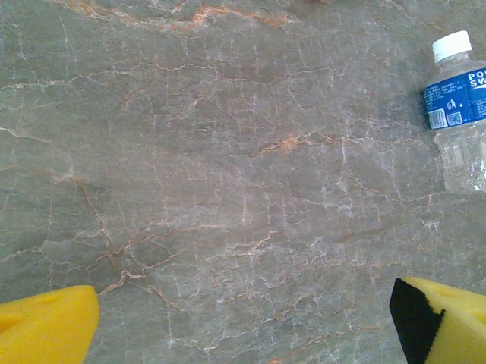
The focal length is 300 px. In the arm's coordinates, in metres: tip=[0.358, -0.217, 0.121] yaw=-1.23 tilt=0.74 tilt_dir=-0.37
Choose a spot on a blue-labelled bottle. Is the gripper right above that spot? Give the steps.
Blue-labelled bottle: at (459, 114)
Spot straight below the gripper: (157, 251)
Error right in the image ≈ 0.279 m
Error up in the image ≈ 0.114 m
Image right, in the arm's axes = (cos(yaw), sin(yaw)) = (cos(-1.23), sin(-1.23)) = (0.334, -0.942)
Image up, in the arm's axes = (-sin(yaw), cos(yaw)) = (0.942, 0.334)
Move = error right × image right + error up × image up = 0.279 × (0.334, -0.942) + 0.114 × (0.942, 0.334) = (0.201, -0.225) m
Target = tip + move = (0.358, -0.217) + (0.201, -0.225) = (0.559, -0.442) m
Distance to move = √(0.201² + (-0.225)²) = 0.302 m
Lined up (within 0.02 m)? 0.302 ≥ 0.02, so no
